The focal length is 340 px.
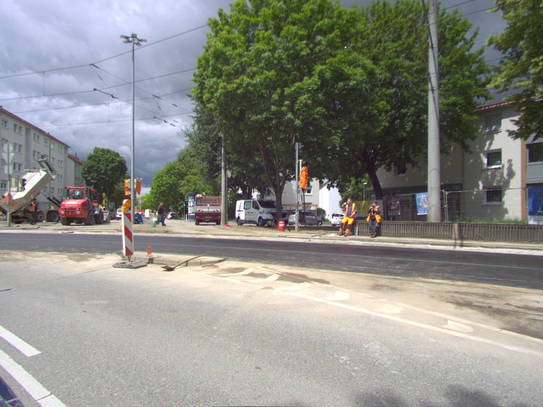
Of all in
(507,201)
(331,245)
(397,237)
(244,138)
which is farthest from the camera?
(507,201)

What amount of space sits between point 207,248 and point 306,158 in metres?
8.46

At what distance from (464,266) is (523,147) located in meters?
21.2

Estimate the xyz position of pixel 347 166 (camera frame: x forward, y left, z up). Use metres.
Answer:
(27.60, -6.03, 2.89)

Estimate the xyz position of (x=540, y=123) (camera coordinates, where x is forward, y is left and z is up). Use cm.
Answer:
(1515, -1148, 331)

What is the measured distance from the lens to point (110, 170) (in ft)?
226

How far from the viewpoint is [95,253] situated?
9.76m

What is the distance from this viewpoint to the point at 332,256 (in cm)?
892

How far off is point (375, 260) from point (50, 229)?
19235 mm

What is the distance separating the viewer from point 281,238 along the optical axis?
14.1 metres

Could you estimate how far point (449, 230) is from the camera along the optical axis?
42.5 feet

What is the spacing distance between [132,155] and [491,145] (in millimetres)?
25571

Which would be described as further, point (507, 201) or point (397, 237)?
point (507, 201)

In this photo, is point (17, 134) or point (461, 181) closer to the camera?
point (461, 181)

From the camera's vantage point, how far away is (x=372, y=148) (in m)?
28.3

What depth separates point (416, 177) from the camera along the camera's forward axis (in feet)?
101

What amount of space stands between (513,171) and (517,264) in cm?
2063

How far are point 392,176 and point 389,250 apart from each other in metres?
24.1

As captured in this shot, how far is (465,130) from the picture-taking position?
22392 millimetres

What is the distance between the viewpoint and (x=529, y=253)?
9.75 meters

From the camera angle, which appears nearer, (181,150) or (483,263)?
(483,263)

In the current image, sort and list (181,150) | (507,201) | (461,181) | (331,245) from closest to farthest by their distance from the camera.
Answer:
(331,245) < (507,201) < (461,181) < (181,150)

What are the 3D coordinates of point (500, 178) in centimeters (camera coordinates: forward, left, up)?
(2533, -1641, 172)
